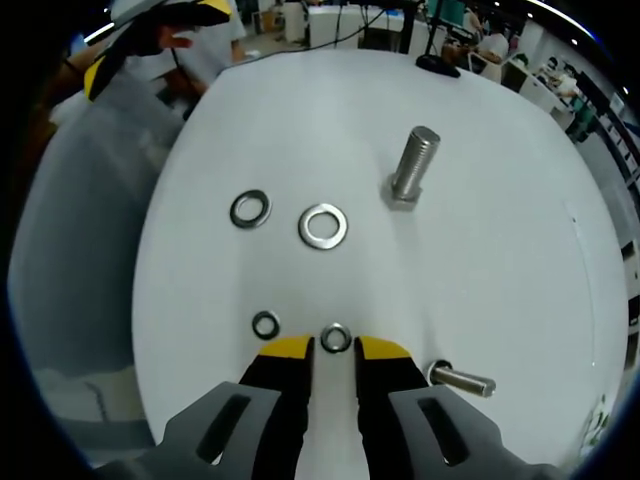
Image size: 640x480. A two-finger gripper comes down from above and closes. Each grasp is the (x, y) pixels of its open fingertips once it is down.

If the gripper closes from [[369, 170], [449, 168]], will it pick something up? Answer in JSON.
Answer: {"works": true}

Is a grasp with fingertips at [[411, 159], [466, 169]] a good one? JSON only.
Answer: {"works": false, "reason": "finger_hits_object"}

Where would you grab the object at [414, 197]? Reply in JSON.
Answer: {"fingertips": [[378, 164], [442, 172]]}

